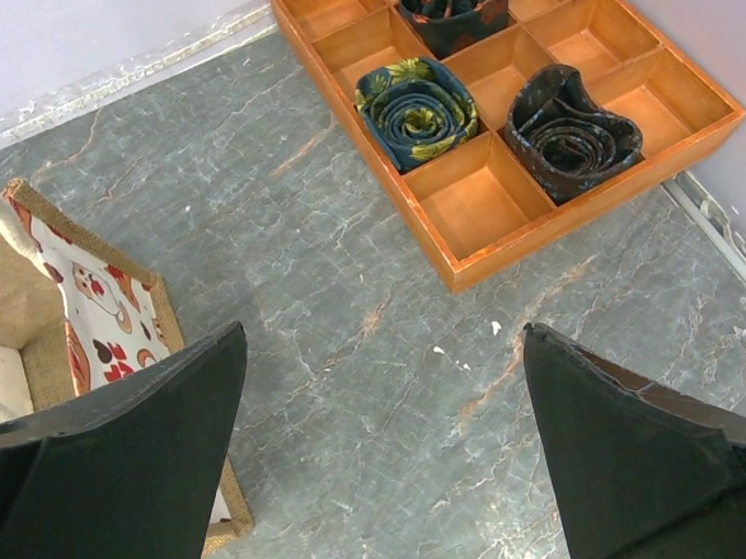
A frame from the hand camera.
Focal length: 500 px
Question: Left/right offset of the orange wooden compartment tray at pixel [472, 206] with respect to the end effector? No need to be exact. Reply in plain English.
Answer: Compared with the fingertips, the orange wooden compartment tray sits off to the side by 72 mm right.

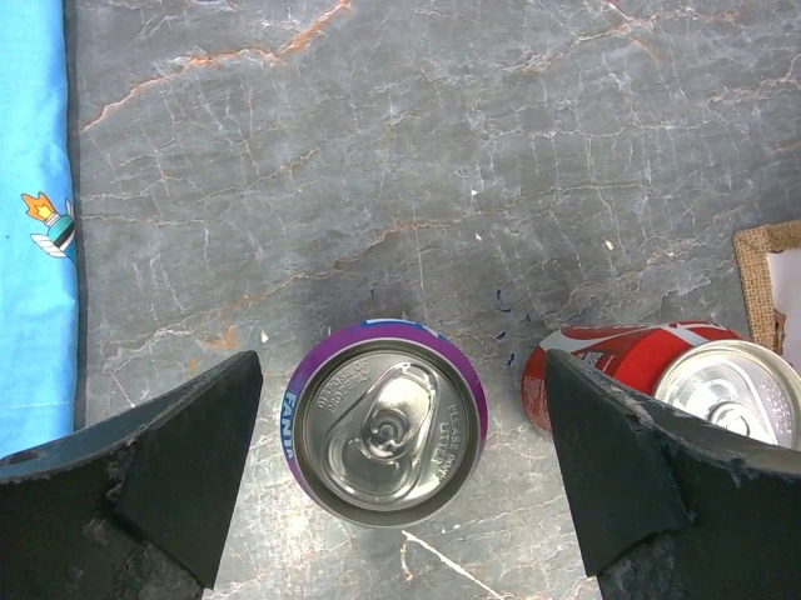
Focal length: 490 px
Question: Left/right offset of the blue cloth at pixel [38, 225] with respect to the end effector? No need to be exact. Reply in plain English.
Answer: Compared with the fingertips, the blue cloth sits off to the side by 173 mm left.

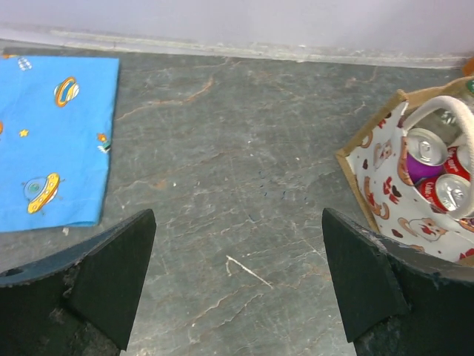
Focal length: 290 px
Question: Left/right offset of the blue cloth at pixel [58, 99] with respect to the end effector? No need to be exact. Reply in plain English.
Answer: Compared with the fingertips, the blue cloth sits off to the side by 268 mm left.

